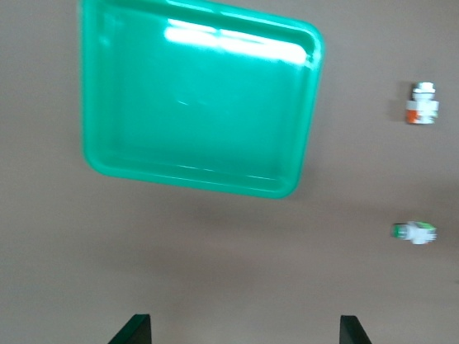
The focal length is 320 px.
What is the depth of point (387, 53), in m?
0.490
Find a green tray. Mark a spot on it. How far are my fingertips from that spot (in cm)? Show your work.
Where the fingertips would meet: pixel (246, 322), depth ≈ 16.4 cm
Green tray: pixel (198, 99), depth ≈ 49.3 cm
Forward = object depth − fingertip depth = 49.3 − 16.4 = 32.9 cm
Right of the fingertips ≈ -9.5 cm
Down from the fingertips ≈ -22.0 cm
Total distance = √(forward² + right² + down²) = √(32.9² + (-9.5)² + (-22.0)²) = 40.7 cm
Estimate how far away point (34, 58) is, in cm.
46.0
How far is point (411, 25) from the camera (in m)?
0.479
